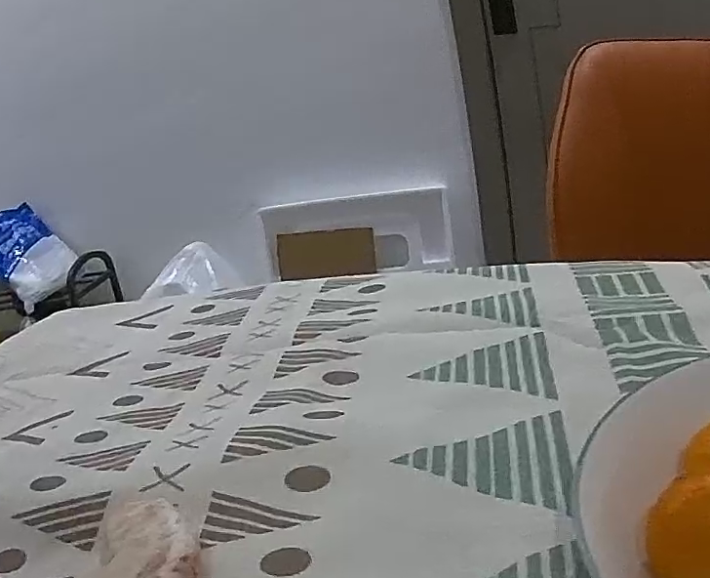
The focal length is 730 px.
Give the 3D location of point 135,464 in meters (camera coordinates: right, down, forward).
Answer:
(-0.102, 0.079, 0.319)

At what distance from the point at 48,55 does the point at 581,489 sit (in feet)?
6.444

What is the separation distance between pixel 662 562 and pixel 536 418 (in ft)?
0.419

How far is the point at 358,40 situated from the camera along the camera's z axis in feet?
5.406

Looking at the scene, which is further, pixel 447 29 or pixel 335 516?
pixel 447 29

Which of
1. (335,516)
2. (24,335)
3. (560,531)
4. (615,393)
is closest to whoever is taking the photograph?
(560,531)

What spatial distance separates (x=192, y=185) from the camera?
1854 mm

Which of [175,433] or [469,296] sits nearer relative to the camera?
[175,433]

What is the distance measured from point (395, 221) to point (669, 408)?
4.953 feet

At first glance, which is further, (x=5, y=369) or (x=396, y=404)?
(x=5, y=369)

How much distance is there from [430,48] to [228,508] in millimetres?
1502

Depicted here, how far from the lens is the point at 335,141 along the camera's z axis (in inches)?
68.58

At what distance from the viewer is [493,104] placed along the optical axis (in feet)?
5.348

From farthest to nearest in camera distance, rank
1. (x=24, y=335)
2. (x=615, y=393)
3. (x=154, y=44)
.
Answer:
1. (x=154, y=44)
2. (x=24, y=335)
3. (x=615, y=393)

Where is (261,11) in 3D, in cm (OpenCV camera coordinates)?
(-21.0, -67.8, 166.6)

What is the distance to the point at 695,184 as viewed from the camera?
68.9 cm

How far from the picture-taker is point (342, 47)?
65.39 inches

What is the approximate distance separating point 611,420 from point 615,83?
1.800 feet

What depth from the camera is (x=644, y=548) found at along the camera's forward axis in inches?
7.70

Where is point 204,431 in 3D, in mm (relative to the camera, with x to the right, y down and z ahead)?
(-72, 67, 340)

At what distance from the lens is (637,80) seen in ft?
2.272

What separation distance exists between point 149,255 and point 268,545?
5.818 feet

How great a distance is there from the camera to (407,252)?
176.4 centimetres
